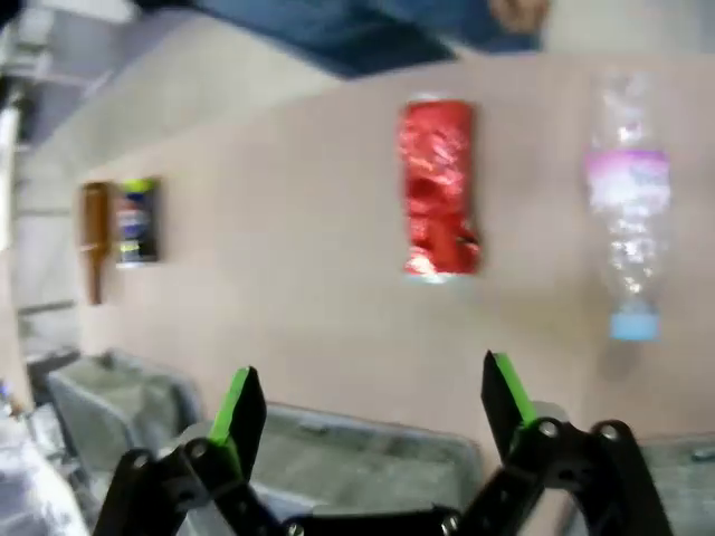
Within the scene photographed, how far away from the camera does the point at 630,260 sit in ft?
0.65

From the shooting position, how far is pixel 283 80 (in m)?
1.33

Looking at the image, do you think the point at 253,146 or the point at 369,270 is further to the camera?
the point at 253,146

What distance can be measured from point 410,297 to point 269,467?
179 mm

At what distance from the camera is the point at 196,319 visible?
1.510 ft

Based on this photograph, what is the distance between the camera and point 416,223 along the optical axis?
0.27 m

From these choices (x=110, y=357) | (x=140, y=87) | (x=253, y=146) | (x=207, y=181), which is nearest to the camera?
(x=253, y=146)

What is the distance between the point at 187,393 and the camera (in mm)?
474

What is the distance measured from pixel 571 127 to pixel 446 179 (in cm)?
10.0

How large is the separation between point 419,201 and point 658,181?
15.4cm

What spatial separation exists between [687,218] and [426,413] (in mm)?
252

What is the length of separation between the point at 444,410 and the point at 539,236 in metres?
0.16

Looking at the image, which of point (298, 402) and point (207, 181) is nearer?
point (298, 402)

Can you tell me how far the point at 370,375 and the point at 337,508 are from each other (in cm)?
12.8

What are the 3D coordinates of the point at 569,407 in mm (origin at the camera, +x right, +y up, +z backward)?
(155, -96, -262)

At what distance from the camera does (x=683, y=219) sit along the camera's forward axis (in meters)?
0.21

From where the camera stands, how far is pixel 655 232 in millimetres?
188

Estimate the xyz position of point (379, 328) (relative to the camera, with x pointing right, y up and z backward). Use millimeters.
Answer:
(18, -44, -336)

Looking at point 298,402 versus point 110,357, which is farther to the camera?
point 110,357

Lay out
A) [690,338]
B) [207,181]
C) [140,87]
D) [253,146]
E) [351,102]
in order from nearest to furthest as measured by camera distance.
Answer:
[690,338], [351,102], [253,146], [207,181], [140,87]

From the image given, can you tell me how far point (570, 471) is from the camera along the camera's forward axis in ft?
0.29

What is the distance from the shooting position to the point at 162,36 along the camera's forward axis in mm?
1716

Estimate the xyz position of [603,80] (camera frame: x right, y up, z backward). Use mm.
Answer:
(172, 137, -225)
